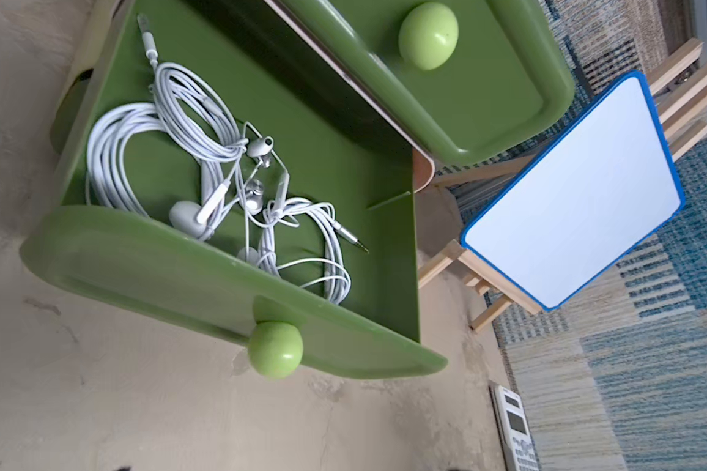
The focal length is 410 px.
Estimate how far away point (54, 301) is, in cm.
21.2
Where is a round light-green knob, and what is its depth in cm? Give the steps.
Position in the image: (430, 23)
Edge pixels: (404, 20), (454, 50)
Span in the image = sqrt((454 - 404)^2 + (50 - 20)^2) = 58 px
True span: about 2.3 cm
Distance = focal length * true span / span in the image = 410 * 2.3 / 58 = 16.3 cm
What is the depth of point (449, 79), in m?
0.192
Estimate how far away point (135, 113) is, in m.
0.179
